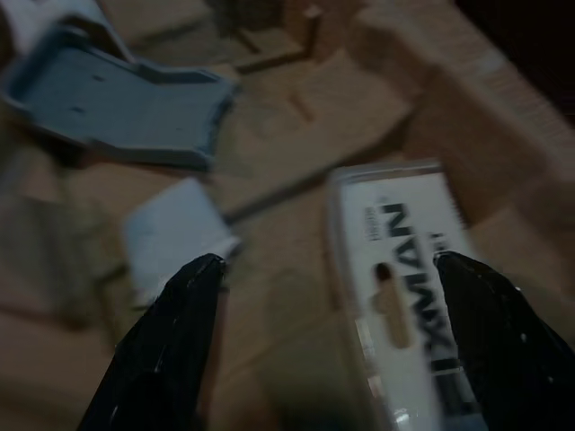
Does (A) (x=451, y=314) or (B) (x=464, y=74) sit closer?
(A) (x=451, y=314)

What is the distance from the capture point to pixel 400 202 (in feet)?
0.443

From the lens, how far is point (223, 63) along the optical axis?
0.171 m

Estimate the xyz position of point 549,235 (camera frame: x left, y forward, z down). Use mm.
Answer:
(-86, 121, 7)

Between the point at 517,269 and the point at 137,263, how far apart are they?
0.127m

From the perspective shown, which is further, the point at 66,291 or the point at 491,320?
the point at 66,291

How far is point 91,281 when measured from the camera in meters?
0.117

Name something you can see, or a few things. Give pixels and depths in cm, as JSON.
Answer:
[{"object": "cardboard tray", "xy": [404, 100], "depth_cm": 15.7}]

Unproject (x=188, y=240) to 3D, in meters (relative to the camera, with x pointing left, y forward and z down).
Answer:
(0.035, 0.125, 0.009)

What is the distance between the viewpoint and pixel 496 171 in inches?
5.31

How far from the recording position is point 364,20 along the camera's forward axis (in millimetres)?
159

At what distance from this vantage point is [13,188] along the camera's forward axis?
0.130 m

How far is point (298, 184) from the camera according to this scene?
0.145m

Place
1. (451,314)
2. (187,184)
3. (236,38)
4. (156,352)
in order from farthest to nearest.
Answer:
(236,38) → (187,184) → (451,314) → (156,352)

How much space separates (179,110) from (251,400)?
111 mm

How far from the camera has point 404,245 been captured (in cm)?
12.6

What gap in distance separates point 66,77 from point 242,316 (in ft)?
0.387

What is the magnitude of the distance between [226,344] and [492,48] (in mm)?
224
